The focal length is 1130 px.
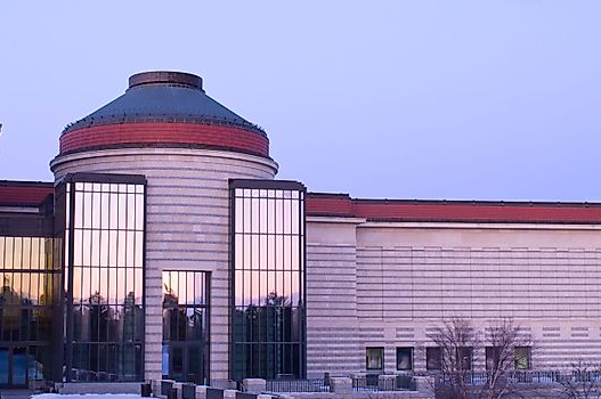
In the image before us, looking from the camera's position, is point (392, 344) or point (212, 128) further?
point (392, 344)

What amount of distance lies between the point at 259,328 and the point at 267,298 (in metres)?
1.81

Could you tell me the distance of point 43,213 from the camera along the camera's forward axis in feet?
213

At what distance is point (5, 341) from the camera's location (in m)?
62.2

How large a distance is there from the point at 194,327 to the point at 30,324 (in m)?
9.19

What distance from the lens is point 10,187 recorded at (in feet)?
223

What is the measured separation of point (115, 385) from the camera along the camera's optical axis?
57.7 m

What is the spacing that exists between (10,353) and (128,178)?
1171cm

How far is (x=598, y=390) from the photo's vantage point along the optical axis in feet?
212

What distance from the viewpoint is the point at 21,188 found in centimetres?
6812

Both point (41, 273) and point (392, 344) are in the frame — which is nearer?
point (41, 273)

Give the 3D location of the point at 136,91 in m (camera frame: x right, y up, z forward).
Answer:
(-10.20, 6.69, 69.57)

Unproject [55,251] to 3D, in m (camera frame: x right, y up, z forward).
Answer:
(-13.79, -2.92, 63.06)

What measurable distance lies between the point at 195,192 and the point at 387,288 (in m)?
20.3

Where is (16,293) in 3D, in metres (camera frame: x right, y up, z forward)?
(-15.89, -5.27, 62.70)

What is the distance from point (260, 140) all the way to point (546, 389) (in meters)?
22.0

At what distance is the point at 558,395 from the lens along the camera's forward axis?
208 ft

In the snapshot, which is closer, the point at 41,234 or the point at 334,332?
the point at 41,234

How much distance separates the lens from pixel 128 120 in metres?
65.4

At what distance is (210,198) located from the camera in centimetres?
6483

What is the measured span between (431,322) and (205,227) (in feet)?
73.8
